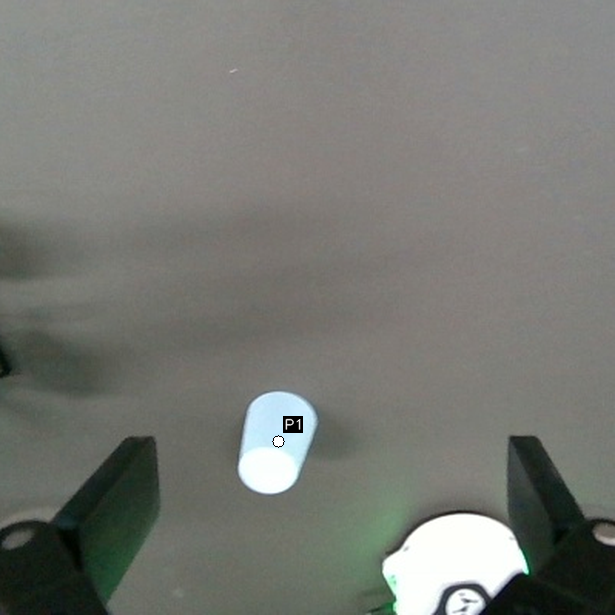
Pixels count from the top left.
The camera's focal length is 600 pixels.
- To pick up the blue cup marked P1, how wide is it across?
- 2.7 inches
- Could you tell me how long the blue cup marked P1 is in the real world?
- 4.2 inches
